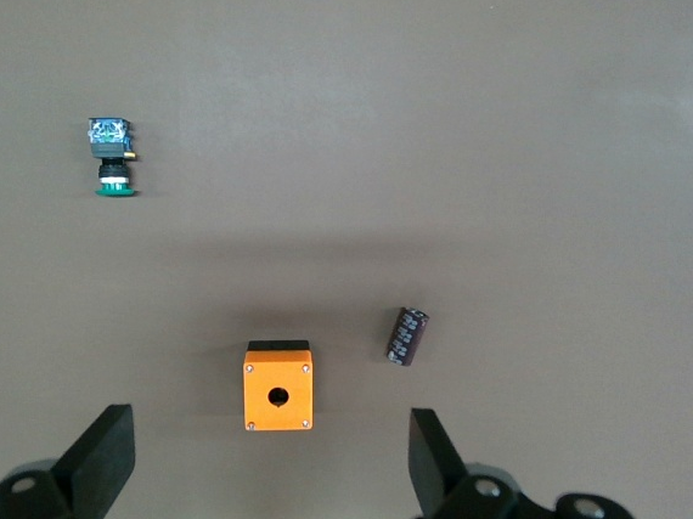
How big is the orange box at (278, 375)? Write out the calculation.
Real span ≈ 9.6 cm
Edges: (278, 340), (278, 429)
Span in pixels = 429 - 340 = 89 px
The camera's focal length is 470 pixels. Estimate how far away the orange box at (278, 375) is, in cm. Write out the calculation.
Distance from the camera = focal length · real span / span in pixels = 470 · 9.6 / 89 = 50.7 cm
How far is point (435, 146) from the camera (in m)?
0.517
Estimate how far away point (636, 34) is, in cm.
50.4
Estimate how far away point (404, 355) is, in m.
0.535
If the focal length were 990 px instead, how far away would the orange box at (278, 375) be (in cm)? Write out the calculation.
Distance from the camera = focal length · real span / span in pixels = 990 · 9.6 / 89 = 106.8 cm
